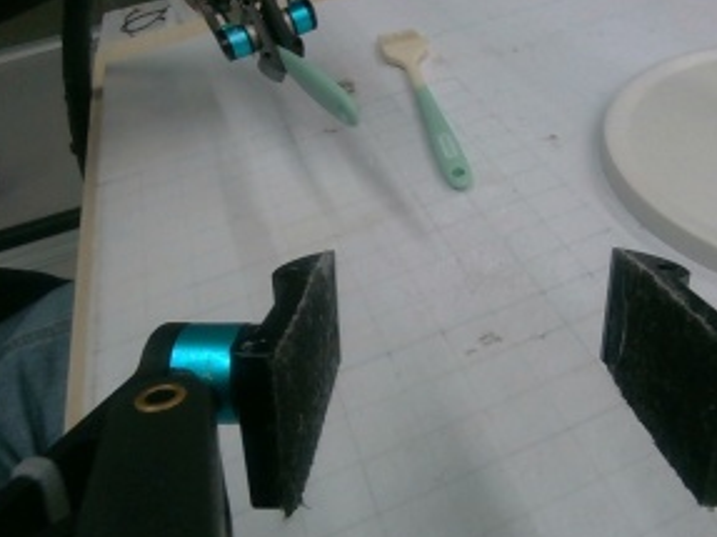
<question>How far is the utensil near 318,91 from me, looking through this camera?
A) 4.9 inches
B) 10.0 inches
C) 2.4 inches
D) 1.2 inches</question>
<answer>B</answer>
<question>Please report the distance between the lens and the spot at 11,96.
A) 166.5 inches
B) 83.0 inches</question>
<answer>B</answer>
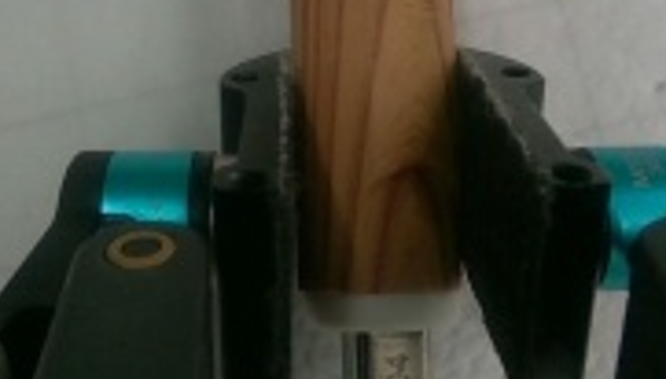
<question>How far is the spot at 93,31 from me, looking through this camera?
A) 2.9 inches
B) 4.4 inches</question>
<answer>B</answer>
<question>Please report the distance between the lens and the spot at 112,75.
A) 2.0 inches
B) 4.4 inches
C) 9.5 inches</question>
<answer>B</answer>
